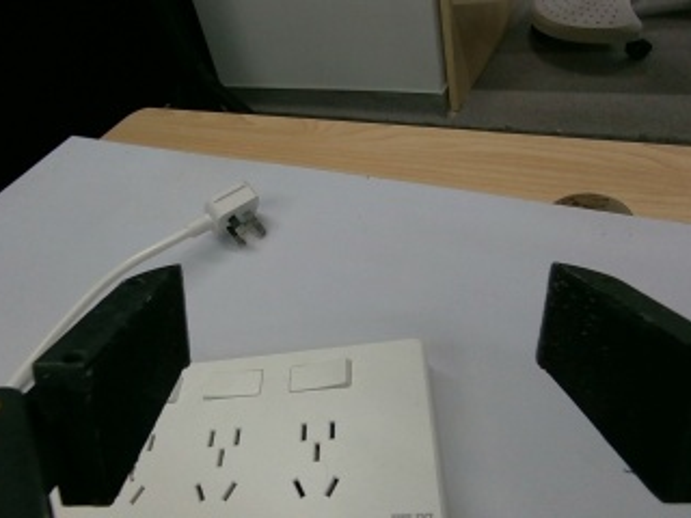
The z-distance from the camera to the spot at [283, 119] is 48.8 centimeters.
Of the plug near [234, 212] and the spot at [283, 443], the one nearer the lens is the spot at [283, 443].
In this photo, of the spot at [221, 210] and the spot at [132, 132], the more distant one is the spot at [132, 132].
